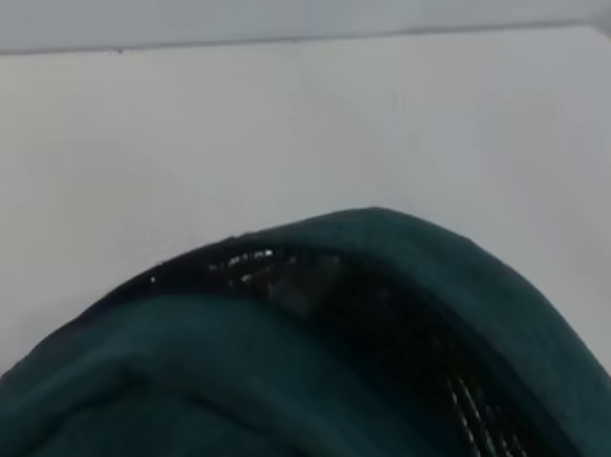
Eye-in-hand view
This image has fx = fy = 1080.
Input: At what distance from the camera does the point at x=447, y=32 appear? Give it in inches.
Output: 27.6 inches
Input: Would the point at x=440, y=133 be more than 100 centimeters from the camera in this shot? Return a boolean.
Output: False
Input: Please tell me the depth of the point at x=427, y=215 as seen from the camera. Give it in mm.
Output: 579 millimeters
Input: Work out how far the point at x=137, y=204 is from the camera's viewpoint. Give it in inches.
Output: 17.8 inches
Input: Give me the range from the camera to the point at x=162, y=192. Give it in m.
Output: 0.465 meters
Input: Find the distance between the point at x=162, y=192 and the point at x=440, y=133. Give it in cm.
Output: 22.4 centimeters
